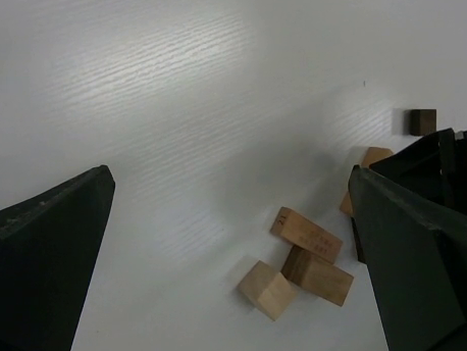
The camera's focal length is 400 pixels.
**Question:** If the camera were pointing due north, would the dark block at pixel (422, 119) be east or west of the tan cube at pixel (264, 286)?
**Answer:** East.

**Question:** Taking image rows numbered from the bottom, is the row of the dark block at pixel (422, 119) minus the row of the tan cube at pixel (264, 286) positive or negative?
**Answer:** Positive.

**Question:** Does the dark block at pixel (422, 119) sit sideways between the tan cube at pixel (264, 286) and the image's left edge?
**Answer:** No.

